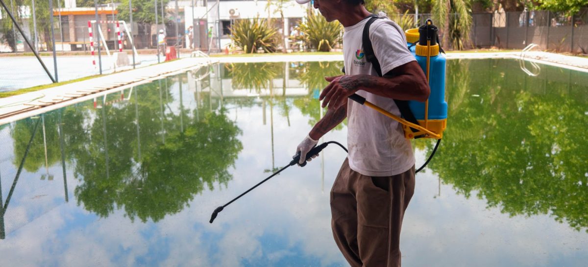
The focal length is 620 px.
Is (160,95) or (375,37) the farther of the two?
(160,95)

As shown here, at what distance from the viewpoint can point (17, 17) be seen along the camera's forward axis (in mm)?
15094

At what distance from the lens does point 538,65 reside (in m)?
21.4

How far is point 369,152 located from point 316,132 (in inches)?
16.2

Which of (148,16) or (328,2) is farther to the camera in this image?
(148,16)

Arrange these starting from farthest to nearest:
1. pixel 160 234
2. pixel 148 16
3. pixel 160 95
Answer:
pixel 148 16, pixel 160 95, pixel 160 234

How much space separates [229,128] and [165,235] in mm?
4718

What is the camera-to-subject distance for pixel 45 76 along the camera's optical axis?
1930cm

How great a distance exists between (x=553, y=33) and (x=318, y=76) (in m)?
18.6

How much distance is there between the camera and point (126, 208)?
5.37 metres

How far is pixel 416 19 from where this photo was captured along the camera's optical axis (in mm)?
35438

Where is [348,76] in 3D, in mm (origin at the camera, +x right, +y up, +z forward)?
(227, 241, 2615)

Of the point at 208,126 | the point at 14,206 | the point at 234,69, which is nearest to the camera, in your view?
the point at 14,206

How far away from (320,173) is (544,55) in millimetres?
22569

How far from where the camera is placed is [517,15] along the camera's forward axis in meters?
36.1

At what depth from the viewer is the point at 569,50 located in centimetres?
3045

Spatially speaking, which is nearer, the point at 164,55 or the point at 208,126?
the point at 208,126

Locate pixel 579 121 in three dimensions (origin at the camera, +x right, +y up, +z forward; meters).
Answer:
(4.29, 0.18, 9.35)

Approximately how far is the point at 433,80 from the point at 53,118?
9158mm

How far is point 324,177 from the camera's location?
21.1ft

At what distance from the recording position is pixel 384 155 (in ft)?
9.21

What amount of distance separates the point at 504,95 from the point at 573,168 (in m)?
6.33

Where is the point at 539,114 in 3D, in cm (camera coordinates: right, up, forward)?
(394, 31, 1000)
